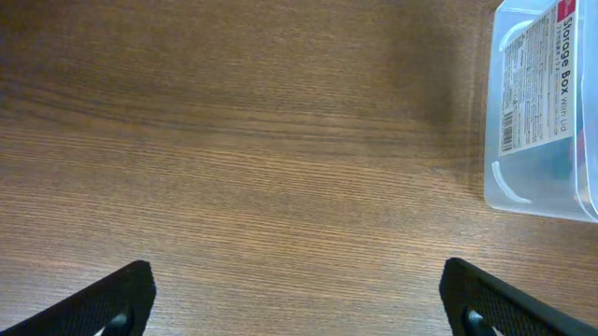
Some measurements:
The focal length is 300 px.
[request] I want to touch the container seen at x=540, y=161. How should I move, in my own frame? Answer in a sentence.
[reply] In gripper coordinates, the offset from the fingertips to the container is 133 mm right, 3 mm up and 79 mm forward.
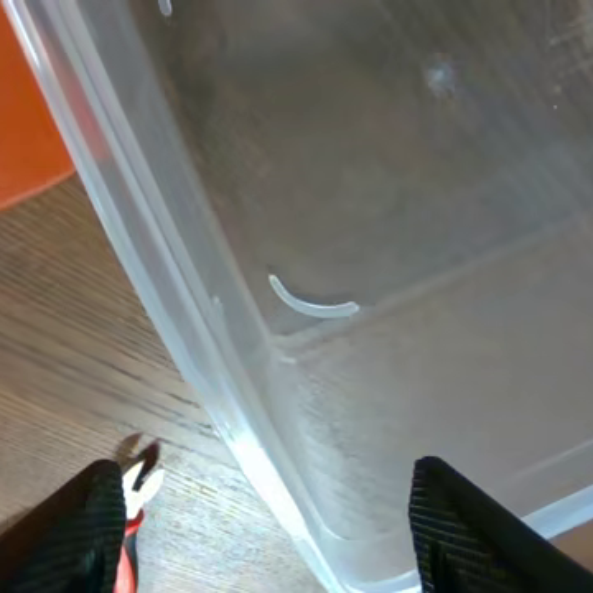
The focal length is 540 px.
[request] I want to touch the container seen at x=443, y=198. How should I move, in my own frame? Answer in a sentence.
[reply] In gripper coordinates, the offset from the fingertips to the container is 65 mm right, 18 mm up and 125 mm forward.
